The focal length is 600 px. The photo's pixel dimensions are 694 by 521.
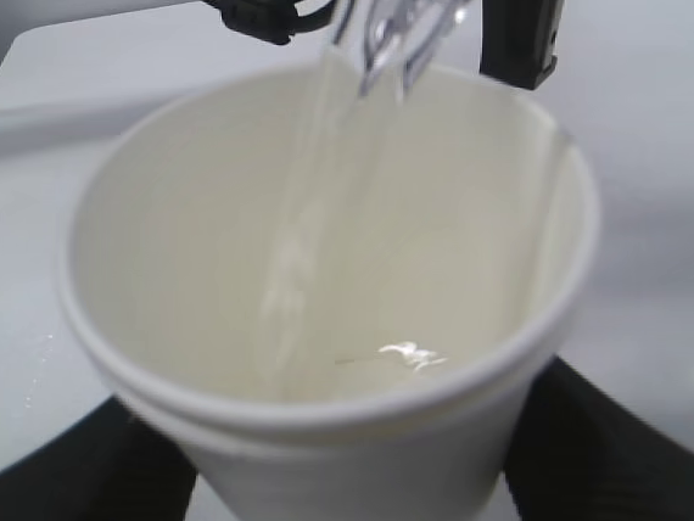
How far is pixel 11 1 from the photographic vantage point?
0.59m

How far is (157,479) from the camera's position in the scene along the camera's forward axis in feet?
0.31

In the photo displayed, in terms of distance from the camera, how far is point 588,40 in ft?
1.54

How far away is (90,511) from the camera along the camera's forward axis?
7.1 centimetres

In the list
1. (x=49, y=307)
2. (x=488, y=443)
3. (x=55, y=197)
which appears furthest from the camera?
(x=55, y=197)

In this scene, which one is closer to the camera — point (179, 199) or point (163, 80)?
point (179, 199)

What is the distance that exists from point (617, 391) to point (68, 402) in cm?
19.7

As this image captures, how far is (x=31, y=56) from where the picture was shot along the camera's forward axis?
575 mm

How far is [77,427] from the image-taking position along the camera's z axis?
0.09 meters

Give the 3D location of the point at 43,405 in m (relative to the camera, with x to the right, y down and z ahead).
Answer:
(-0.113, 0.054, 0.227)

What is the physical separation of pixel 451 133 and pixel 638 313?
0.17 metres

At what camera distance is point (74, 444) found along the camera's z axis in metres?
0.08

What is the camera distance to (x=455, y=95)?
0.317 feet

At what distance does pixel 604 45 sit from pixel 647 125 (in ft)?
0.45

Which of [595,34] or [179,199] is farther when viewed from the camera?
[595,34]

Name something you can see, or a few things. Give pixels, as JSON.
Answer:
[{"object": "cup", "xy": [331, 454]}]

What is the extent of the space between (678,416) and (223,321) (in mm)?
156

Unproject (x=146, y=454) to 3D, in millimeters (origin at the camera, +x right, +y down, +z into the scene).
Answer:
(-29, 29, 90)
